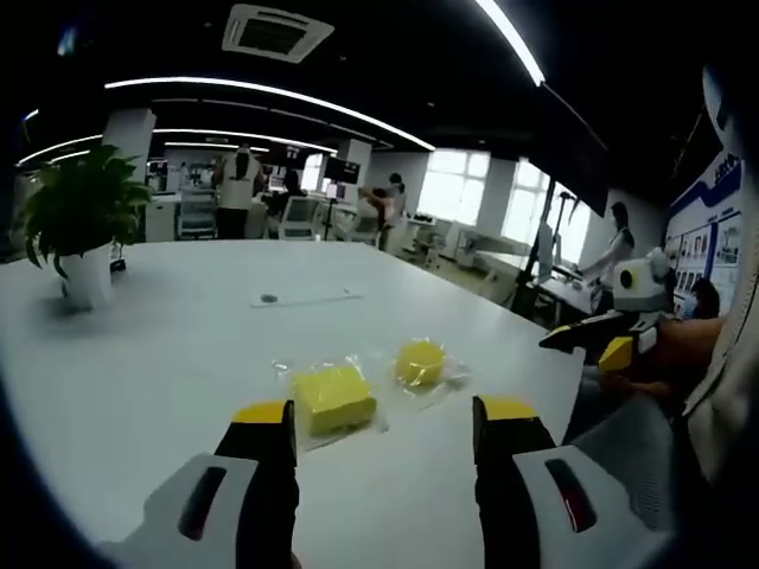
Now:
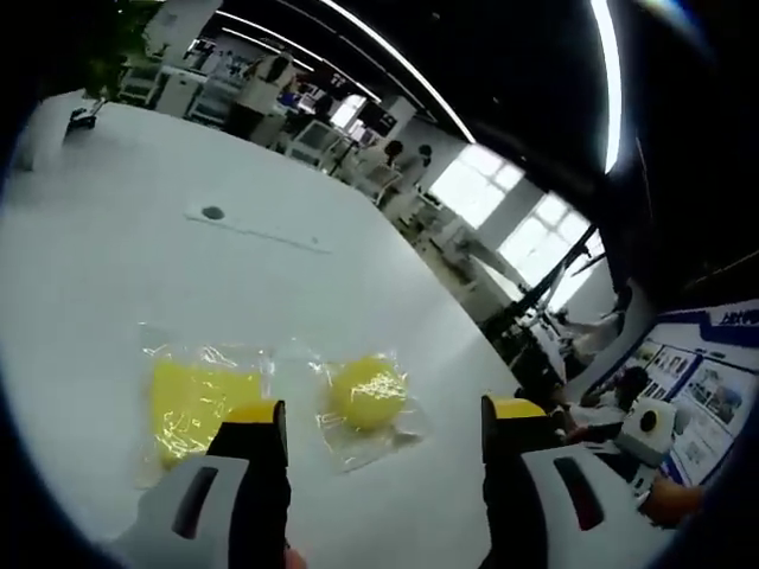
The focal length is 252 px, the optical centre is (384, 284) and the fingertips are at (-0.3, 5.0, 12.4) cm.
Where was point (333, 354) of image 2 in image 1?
[392, 348]
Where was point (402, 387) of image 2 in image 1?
[443, 353]
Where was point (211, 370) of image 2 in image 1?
[328, 367]
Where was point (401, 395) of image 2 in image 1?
[443, 358]
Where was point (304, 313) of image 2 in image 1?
[363, 334]
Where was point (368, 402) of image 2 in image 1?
[422, 368]
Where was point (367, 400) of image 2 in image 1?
[421, 367]
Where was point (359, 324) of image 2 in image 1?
[402, 330]
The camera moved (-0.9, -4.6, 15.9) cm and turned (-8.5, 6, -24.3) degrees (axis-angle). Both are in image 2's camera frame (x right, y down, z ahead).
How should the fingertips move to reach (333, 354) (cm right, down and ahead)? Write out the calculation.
In image 1: (392, 348)
Lens distortion: small
Without the rotation = (392, 348) rotated by (8.5, -6, 24.3) degrees = (348, 303)
Parallax in y = 303 - 354 = -51 px
Pixels from centre = 303 - 284 = 19 px
Depth = (focal length * move down - pixels from centre * move ahead) / parallax = (252 * (-4.6) - 19 * 15.9) / (-51) = (-1159.2 - 302.1) / (-51) = -1461.3 / (-51) = 28.7 cm
Right of the camera ≈ -6.0 cm
Down from the camera ≈ 8.2 cm
From the fingertips = (right, down, depth) - fingertips = (-6.0, 8.2, 28.7) - (-0.3, 5.0, 12.4) = (-5.7, 3.2, 16.3) cm
Is that point where the fingertips would close? no
